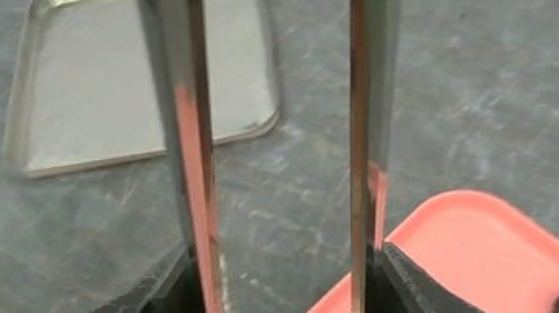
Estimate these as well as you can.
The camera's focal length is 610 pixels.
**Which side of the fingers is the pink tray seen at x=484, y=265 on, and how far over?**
10.4 centimeters to the right

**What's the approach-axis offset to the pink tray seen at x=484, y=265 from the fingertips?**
about 9.0 centimeters

